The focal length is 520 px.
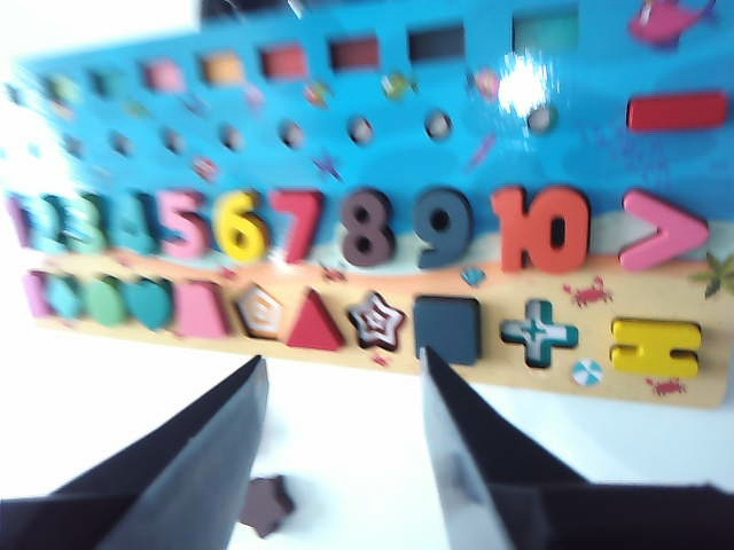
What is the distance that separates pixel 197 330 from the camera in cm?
33.0

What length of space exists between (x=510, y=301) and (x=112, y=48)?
0.863 ft

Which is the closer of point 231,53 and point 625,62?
point 625,62

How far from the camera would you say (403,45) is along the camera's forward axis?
24.0 centimetres

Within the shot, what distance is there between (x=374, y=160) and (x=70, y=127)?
0.205 m

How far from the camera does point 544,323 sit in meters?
0.259

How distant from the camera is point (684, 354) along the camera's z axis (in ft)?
0.766

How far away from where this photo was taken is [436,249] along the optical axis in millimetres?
261

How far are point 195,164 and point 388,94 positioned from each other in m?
0.124

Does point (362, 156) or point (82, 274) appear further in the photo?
point (82, 274)

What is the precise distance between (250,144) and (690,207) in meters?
0.214

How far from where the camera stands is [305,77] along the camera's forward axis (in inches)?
10.29

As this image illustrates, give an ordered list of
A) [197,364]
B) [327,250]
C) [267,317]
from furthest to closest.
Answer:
[197,364] > [267,317] > [327,250]

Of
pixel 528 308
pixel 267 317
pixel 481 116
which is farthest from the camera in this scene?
pixel 267 317

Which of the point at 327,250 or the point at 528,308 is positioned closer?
the point at 528,308

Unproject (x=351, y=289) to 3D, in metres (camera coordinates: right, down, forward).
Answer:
(-0.012, 0.009, 0.288)

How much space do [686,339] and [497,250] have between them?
8.9 cm

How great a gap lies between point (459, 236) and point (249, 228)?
11.9cm

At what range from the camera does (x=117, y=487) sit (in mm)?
63

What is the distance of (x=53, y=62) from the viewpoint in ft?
1.046

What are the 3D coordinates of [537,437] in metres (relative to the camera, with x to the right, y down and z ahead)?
(0.084, 0.084, 0.269)

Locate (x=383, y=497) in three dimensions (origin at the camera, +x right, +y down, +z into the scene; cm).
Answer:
(0.6, 12.7, 29.6)

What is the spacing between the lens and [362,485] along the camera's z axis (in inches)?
11.83
